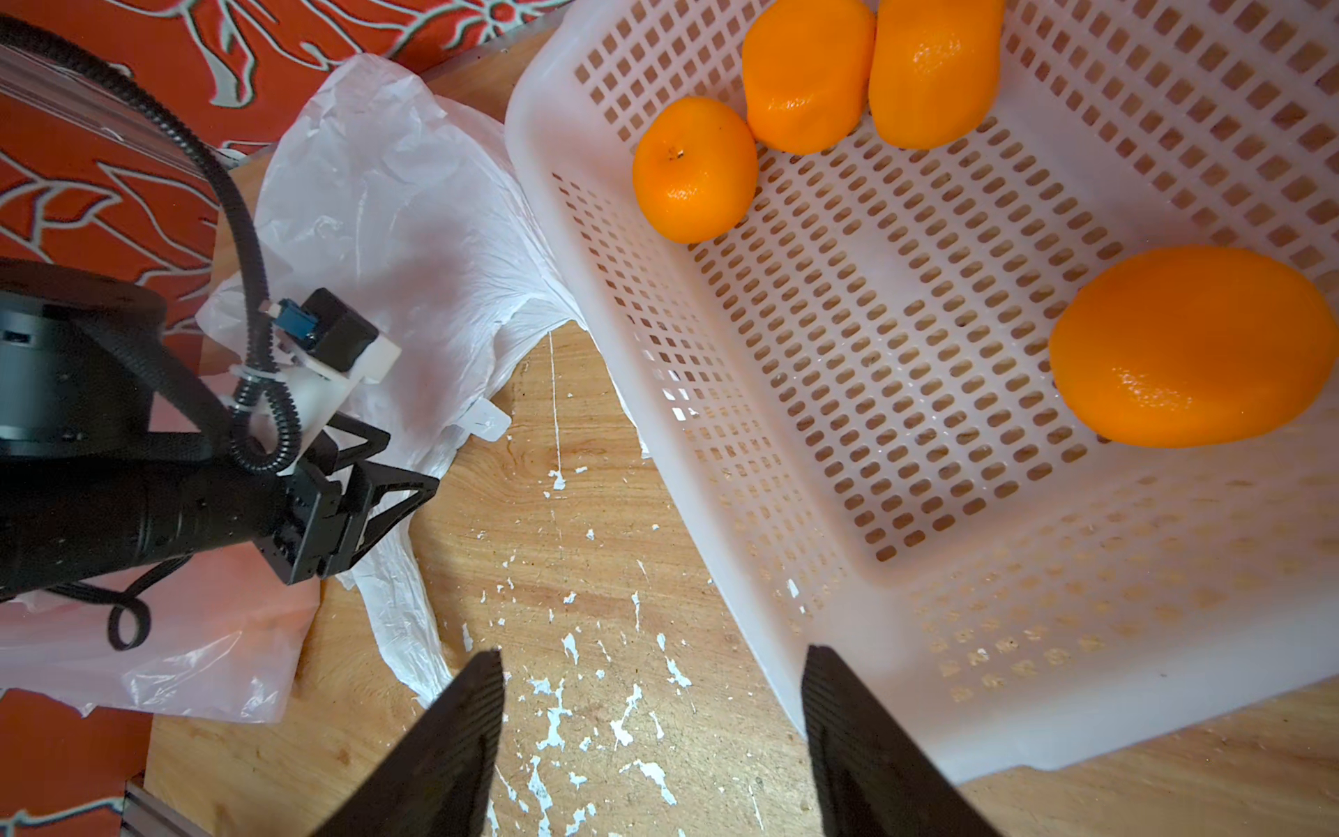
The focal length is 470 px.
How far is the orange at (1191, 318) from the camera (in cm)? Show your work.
Actual size ≈ 7.0 cm
Edge pixels: (1185, 247), (1204, 444)
Size in pixels = √((1204 − 1185)² + (444 − 247)²) = 198 px
Depth = focal length × actual size ÷ size in pixels = 470 × 7.0 ÷ 198 = 16.6 cm
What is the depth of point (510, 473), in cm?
36.9
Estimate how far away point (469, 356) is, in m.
0.373
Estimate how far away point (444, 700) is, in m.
0.079
